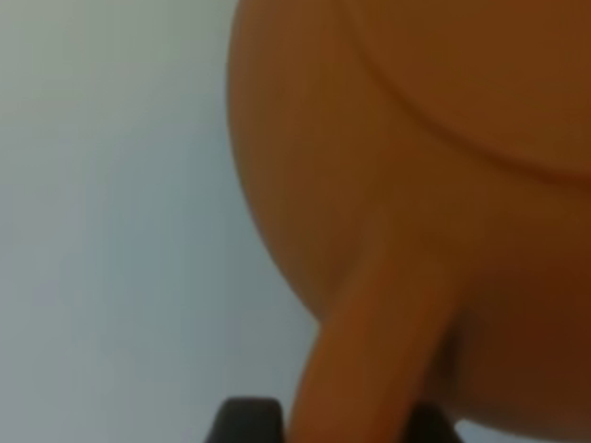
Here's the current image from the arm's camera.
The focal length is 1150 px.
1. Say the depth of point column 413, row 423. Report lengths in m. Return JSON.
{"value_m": 0.111}
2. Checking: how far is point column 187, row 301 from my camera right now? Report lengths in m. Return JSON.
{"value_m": 0.321}
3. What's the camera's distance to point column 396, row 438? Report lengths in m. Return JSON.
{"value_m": 0.107}
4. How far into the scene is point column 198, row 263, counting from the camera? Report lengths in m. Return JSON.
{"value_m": 0.323}
